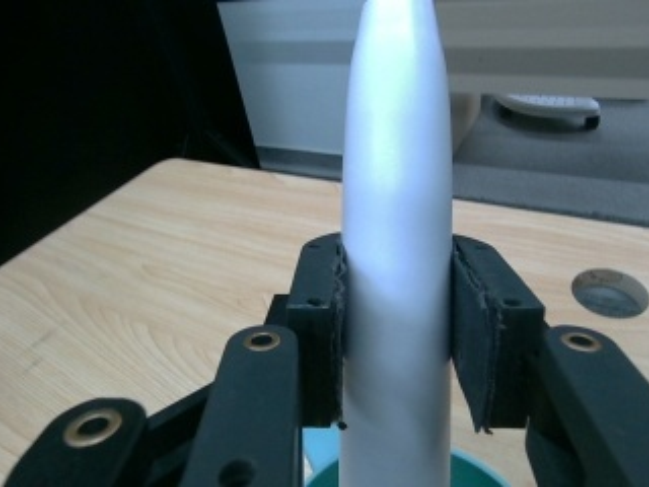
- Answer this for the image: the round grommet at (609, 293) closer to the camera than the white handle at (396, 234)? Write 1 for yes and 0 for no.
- 0
